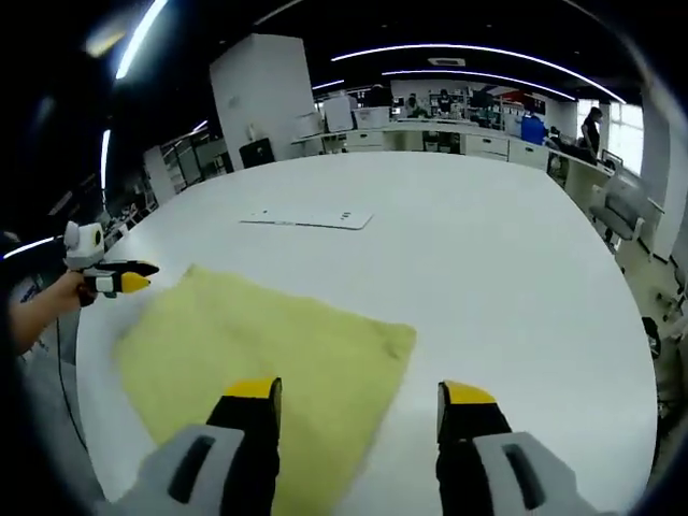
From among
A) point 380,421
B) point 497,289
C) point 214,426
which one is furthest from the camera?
point 497,289

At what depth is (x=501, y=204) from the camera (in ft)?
1.131

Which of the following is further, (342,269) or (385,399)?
(342,269)

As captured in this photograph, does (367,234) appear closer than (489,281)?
No

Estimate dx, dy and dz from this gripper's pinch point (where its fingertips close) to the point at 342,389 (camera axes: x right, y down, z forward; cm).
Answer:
(-2.0, 2.7, 2.2)

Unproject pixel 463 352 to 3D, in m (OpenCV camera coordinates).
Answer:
(0.089, 0.062, 0.161)

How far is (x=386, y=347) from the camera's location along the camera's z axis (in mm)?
173

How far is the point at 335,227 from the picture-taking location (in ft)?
1.142

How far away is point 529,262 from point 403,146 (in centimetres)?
253.4

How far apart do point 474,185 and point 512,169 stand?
284 mm

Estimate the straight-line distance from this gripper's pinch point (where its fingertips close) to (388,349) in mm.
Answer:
46

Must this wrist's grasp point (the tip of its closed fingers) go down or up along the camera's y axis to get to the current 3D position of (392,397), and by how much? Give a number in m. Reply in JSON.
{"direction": "down", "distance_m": 0.031}

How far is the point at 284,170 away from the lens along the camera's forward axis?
2.599 ft

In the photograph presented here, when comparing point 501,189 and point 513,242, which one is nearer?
point 513,242

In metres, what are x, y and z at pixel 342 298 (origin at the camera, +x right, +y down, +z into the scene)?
(-0.012, 0.023, 0.228)

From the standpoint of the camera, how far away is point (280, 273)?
0.276 metres

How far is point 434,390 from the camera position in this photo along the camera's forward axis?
0.142 m

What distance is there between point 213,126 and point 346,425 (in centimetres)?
339.1

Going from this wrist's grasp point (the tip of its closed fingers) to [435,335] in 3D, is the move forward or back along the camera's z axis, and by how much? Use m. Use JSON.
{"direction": "forward", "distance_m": 0.051}

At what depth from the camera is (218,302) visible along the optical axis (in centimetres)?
24.4

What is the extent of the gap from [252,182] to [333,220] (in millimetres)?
606

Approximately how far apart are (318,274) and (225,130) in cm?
301.6

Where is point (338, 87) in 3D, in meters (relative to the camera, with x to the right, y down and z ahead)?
(-0.397, -4.655, 4.162)

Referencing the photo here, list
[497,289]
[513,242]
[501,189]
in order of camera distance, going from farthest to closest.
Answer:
[501,189]
[513,242]
[497,289]

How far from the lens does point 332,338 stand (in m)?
0.188

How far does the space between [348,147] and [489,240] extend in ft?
6.747

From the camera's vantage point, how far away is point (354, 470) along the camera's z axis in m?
0.106
